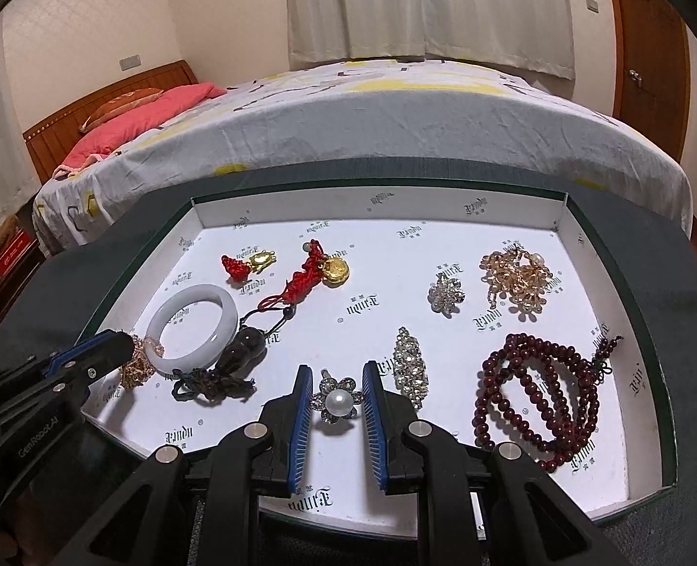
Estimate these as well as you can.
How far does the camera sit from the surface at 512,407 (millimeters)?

113 mm

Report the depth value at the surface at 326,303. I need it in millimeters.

174 mm

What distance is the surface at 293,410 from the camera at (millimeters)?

88 mm

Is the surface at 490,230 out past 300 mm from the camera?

no

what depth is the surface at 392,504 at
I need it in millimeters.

92 mm

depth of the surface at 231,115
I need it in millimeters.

457 mm

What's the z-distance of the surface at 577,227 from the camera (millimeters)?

164 mm

